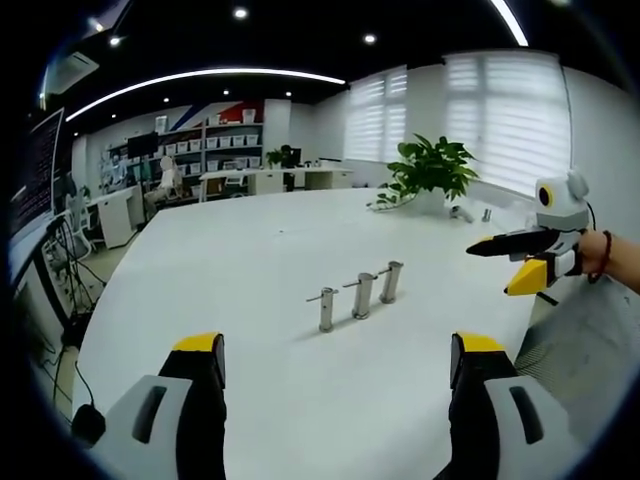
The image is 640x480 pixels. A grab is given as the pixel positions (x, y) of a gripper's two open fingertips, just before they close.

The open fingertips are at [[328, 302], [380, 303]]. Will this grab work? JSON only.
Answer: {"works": false, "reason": "blocked"}

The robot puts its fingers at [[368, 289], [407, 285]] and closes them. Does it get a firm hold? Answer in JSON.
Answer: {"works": false, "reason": "finger_hits_object"}

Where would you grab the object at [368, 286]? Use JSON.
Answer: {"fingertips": [[339, 297], [383, 293]]}

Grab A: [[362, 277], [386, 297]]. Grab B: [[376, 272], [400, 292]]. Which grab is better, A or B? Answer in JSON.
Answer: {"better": "B", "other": "blocked"}

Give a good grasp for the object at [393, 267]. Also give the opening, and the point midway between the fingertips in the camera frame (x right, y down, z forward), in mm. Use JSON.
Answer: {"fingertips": [[377, 277], [403, 287]], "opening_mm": 45, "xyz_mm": [85, 59, 309]}

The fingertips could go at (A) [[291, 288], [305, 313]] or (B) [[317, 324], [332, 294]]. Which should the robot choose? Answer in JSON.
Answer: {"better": "B", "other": "misses"}

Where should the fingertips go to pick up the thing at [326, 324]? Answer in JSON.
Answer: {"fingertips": [[302, 307], [355, 310]]}

